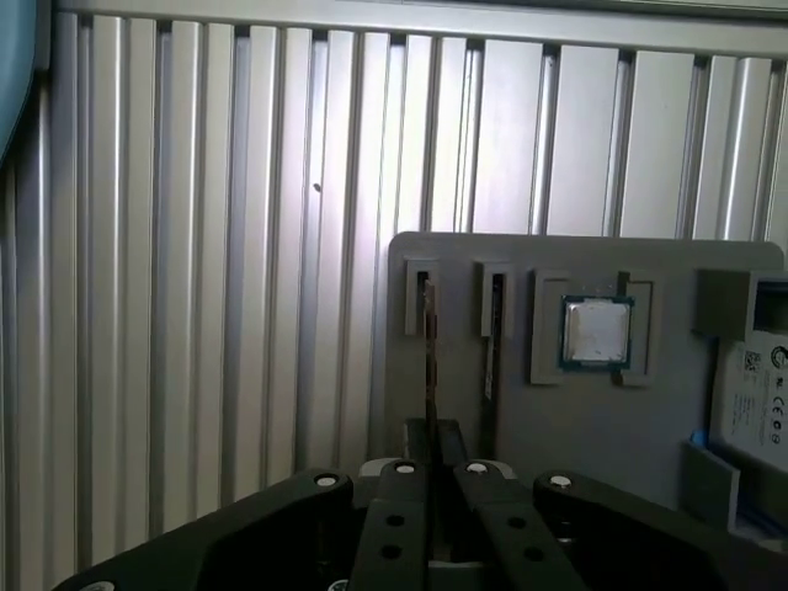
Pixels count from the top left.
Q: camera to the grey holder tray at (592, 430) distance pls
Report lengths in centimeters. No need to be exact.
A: 26
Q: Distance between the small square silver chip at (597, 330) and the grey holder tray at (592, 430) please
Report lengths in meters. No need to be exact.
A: 0.06
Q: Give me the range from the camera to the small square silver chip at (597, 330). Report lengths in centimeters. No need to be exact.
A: 24
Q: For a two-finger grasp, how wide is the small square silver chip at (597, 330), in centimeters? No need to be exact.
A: 4
